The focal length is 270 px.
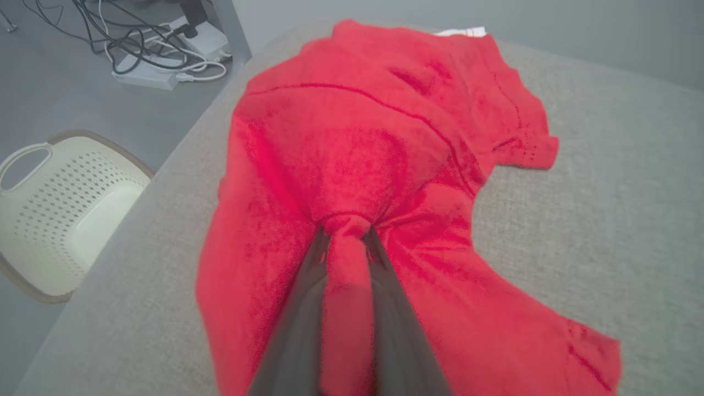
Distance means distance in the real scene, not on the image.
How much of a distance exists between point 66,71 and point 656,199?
138.5 centimetres

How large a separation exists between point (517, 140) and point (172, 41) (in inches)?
41.64

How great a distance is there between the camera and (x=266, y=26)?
52.7 centimetres

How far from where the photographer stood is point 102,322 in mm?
133

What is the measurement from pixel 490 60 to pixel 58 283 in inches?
25.75

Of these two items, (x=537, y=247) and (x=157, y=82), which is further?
(x=157, y=82)

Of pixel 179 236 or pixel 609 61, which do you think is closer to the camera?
pixel 179 236

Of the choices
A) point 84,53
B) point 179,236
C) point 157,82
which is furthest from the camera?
point 84,53

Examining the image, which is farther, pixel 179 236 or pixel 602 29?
pixel 602 29

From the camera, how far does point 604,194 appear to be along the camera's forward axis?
142 mm

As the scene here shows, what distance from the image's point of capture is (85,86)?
0.793m

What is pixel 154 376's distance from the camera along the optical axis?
0.384ft

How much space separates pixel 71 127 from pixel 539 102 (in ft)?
3.562

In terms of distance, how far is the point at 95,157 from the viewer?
54.2cm

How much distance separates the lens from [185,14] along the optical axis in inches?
32.85

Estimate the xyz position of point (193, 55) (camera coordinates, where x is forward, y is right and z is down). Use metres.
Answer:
(0.802, -0.487, -0.472)

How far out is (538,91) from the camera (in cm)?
18.4

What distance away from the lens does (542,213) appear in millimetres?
137

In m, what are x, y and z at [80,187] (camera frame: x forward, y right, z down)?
(0.554, -0.586, -0.050)

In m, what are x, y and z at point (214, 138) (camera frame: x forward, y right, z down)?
(0.185, -0.096, -0.049)

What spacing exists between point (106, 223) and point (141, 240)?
591mm

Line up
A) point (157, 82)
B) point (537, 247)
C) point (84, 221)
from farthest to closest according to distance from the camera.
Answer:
point (157, 82) > point (84, 221) > point (537, 247)

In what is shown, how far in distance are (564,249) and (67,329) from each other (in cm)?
25.9
